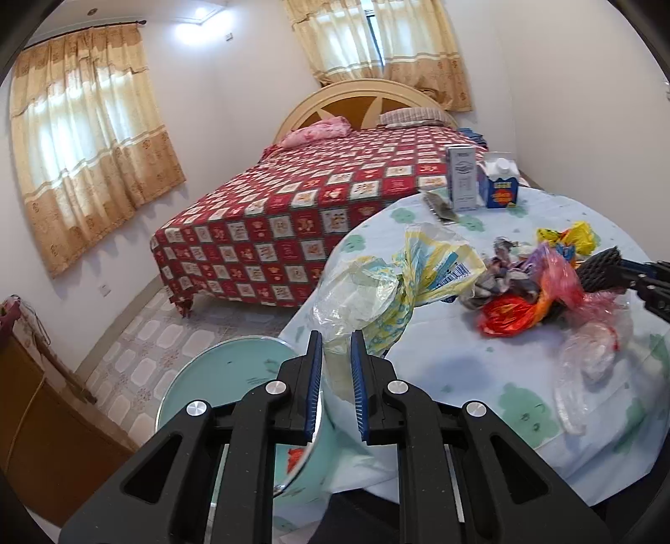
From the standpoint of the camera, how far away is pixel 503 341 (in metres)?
0.216

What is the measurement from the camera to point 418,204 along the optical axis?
19.67 inches

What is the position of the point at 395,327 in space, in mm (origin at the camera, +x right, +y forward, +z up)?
(35, 145, -30)

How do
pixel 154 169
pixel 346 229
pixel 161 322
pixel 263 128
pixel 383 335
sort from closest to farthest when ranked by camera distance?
pixel 383 335
pixel 346 229
pixel 161 322
pixel 154 169
pixel 263 128

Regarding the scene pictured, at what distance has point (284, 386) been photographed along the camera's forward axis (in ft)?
0.251

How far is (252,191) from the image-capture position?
1058 millimetres

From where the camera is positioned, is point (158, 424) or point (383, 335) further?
point (158, 424)

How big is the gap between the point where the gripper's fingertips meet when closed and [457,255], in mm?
106

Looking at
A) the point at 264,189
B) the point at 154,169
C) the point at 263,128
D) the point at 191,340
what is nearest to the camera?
the point at 264,189

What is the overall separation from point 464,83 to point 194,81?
110.28 inches

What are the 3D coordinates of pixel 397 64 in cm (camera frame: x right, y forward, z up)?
(59.8, 181.9, 204.1)

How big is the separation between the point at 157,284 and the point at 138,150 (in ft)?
3.929

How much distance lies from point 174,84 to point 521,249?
3.052m

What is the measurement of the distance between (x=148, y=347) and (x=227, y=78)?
9.603ft

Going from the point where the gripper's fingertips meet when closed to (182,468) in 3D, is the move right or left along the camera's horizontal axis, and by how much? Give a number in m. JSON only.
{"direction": "left", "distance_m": 0.036}

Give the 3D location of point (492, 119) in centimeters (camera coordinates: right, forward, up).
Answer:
(156.1, 186.6, 155.8)

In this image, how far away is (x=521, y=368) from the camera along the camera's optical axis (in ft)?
0.592

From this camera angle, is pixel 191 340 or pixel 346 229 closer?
pixel 346 229

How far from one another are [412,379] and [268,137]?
119.72 inches

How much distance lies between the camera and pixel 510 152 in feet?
6.565

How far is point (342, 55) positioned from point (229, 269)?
238.3cm

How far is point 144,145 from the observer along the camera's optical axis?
155.6cm

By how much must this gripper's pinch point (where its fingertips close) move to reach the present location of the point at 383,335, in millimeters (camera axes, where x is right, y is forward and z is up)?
(27, 12, 1)

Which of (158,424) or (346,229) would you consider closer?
(158,424)

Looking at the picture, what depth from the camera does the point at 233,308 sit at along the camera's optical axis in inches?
55.39

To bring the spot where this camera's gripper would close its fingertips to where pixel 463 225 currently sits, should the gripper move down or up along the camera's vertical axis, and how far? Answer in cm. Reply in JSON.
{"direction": "up", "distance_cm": 12.3}

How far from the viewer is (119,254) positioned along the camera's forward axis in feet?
4.961
